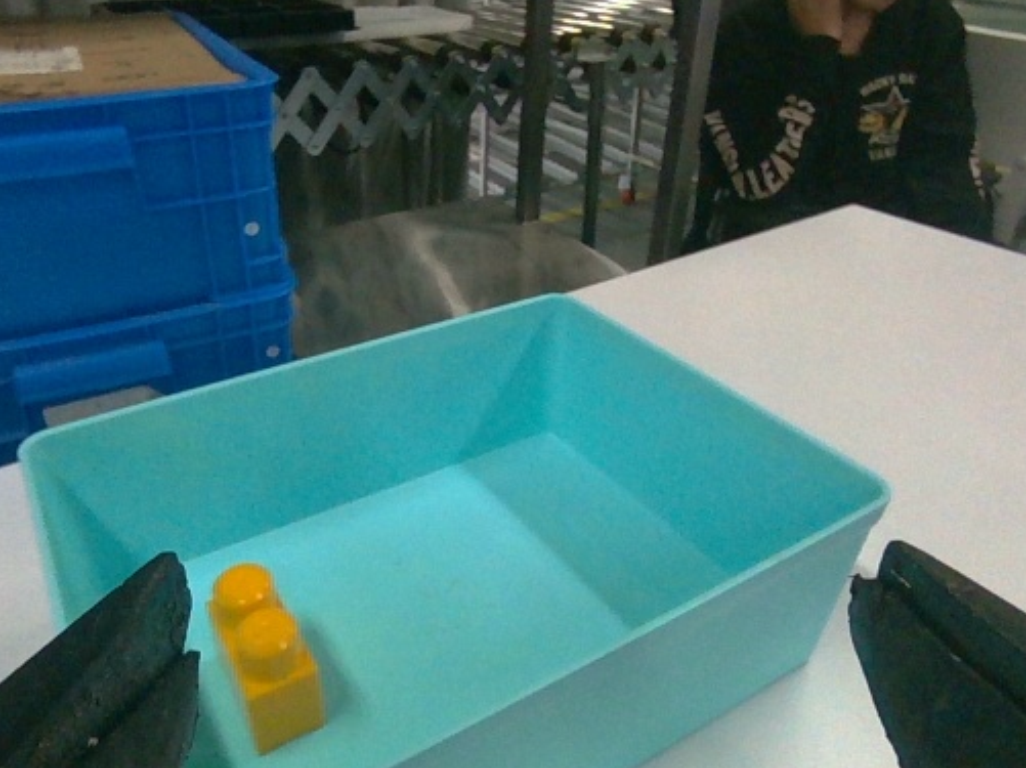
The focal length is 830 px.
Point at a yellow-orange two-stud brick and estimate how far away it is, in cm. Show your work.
Position in the image: (269, 674)
Edges: (236, 564), (296, 736)
Apparent size = sqrt((296 - 236)^2 + (736 - 564)^2) = 182 px
True size ≈ 7.7 cm
Depth = focal length * true size / apparent size = 830 * 7.7 / 182 = 35.1 cm
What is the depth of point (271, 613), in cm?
34.4
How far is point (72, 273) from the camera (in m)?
0.58
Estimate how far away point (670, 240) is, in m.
1.30
